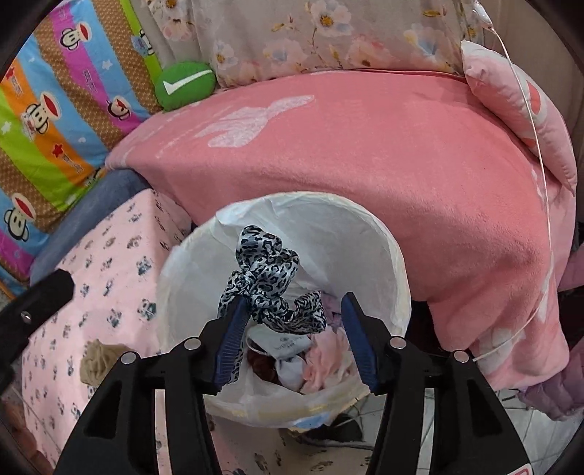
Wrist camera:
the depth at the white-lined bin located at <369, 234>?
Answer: 22.3 centimeters
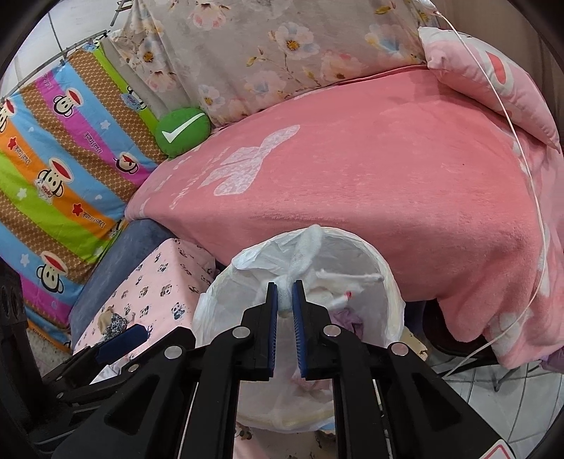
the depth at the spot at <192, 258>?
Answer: 53.2 centimeters
